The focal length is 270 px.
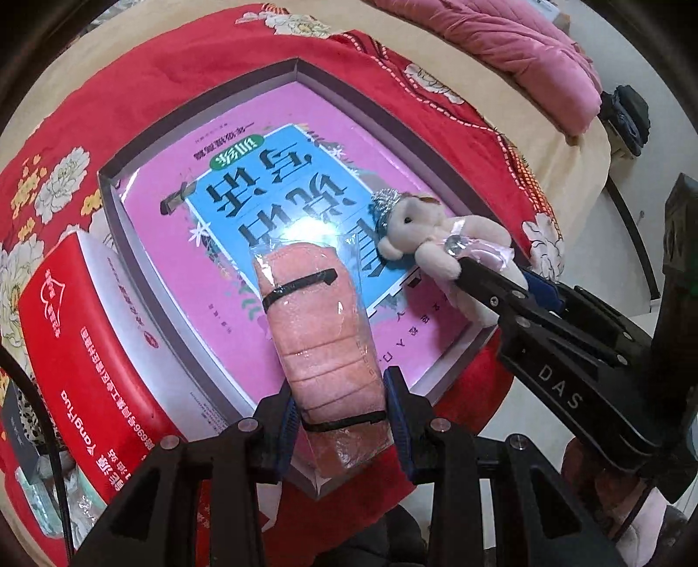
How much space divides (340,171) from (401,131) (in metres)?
0.064

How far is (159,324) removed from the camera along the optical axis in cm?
12.8

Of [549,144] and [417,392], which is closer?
[417,392]

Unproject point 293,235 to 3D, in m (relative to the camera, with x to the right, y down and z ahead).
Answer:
(-0.036, -0.047, 0.176)

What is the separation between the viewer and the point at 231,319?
0.161 m

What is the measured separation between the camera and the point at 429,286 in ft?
0.611

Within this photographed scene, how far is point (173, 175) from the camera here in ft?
0.551

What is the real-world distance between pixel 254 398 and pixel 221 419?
0.038 metres

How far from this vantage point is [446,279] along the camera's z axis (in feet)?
0.496

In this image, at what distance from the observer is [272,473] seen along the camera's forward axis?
0.063 m

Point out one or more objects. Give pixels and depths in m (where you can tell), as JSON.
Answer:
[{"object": "shallow dark box", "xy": [193, 122], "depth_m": 0.172}, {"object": "bear", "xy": [419, 236], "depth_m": 0.161}, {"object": "clear plastic wrap", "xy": [323, 332]}]

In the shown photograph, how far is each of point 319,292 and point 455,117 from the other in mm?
276

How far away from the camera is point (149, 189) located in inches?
6.36

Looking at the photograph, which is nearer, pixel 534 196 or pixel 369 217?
pixel 369 217

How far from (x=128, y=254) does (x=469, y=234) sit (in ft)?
0.747

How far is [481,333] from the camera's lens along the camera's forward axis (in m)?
0.163

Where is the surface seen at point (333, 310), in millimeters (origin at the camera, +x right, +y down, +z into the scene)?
(-5, 2, 99)

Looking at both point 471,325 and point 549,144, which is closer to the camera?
point 471,325
